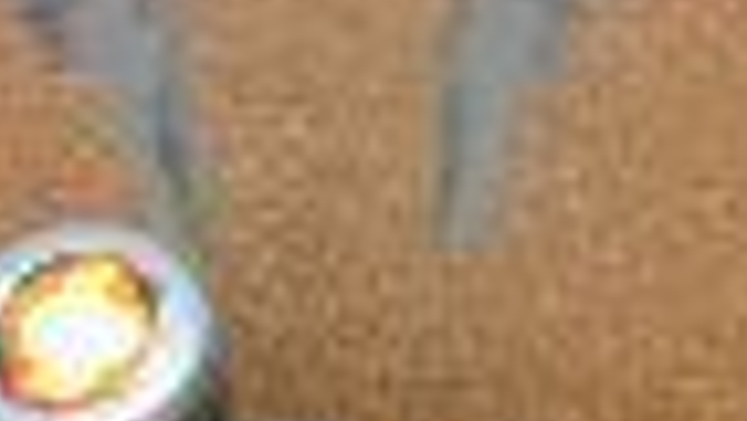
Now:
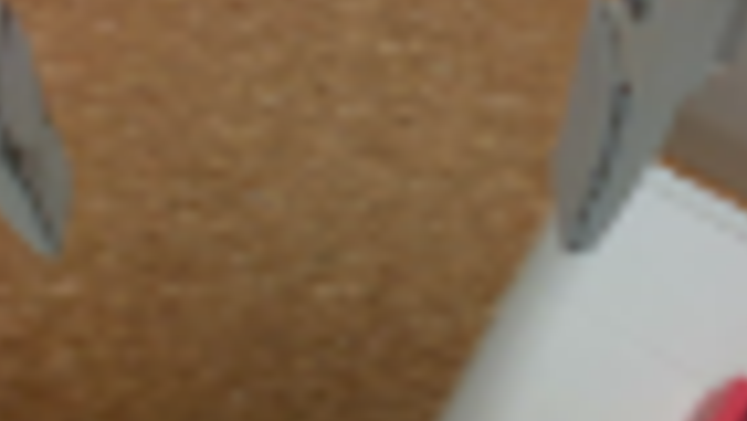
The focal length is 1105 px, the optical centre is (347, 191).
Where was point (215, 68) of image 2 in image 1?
[745, 239]
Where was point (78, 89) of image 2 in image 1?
[604, 229]
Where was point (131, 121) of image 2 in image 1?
[652, 272]
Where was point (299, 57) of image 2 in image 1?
out of view
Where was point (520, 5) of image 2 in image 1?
out of view
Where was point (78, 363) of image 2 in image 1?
out of view
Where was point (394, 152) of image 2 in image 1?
out of view
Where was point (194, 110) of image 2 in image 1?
[718, 276]
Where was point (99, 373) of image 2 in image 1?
out of view
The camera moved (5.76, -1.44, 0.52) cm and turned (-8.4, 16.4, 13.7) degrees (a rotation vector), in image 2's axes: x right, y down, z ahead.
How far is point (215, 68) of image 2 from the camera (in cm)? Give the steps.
Match in image 1: (745, 239)
Lens distortion: small
With the camera's turn undone = (745, 239) rotated by (8.4, -16.4, -13.7) degrees = (398, 24)
Parallax in x = 398 − 215 = 183 px
Pixels from centre = 398 − 347 = 51 px
Depth = (focal length × move right − pixels from centre × move ahead) / parallax = (1105 × 5.76 − 51 × 0.52) / 183 = (6364.8 − 26.52) / 183 = 6338.28 / 183 = 34.6 cm
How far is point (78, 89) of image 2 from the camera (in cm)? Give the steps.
Match in image 1: (604, 229)
Lens distortion: small
With the camera's turn undone = (604, 229) rotated by (8.4, -16.4, -13.7) degrees = (269, 44)
Parallax in x = 269 − 78 = 191 px
Pixels from centre = 269 − 347 = -78 px
Depth = (focal length × move right − pixels from centre × move ahead) / parallax = (1105 × 5.76 − (-78) × 0.52) / 191 = (6364.8 − (-40.56)) / 191 = 6405.36 / 191 = 33.5 cm
